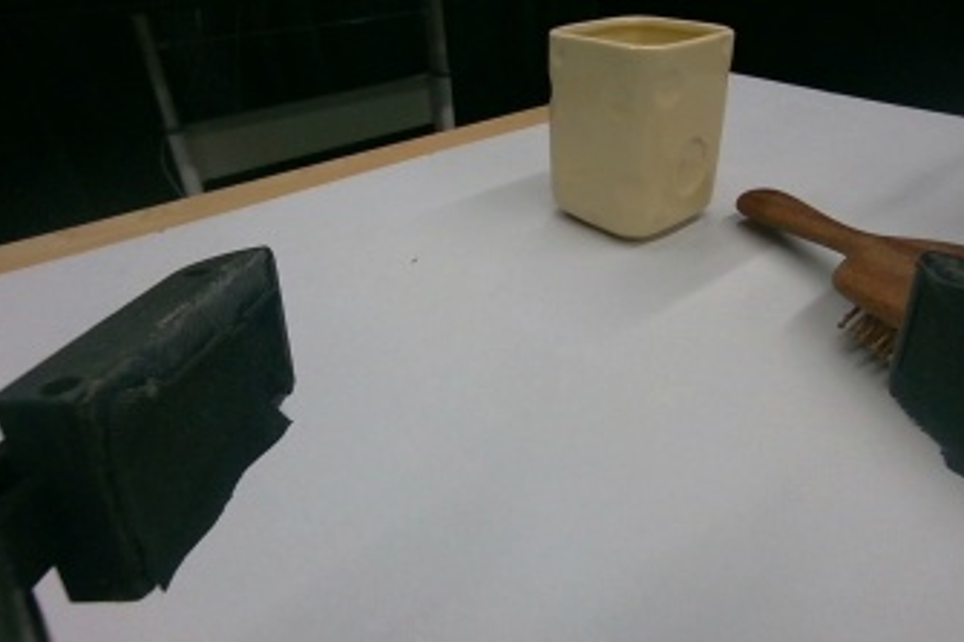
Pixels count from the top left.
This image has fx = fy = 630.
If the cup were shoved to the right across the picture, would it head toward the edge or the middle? The edge
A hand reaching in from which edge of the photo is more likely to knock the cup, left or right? Right
